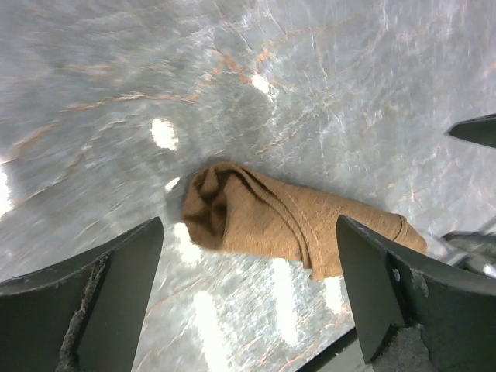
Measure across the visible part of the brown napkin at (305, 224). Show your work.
Real size: about 5.2 cm
Opposite edges: (295, 259), (316, 191)
Size in pixels = sqrt((316 - 295)^2 + (259 - 191)^2) = 71 px
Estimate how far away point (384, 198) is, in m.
0.337
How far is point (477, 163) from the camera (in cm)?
45.7
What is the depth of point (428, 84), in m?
0.334
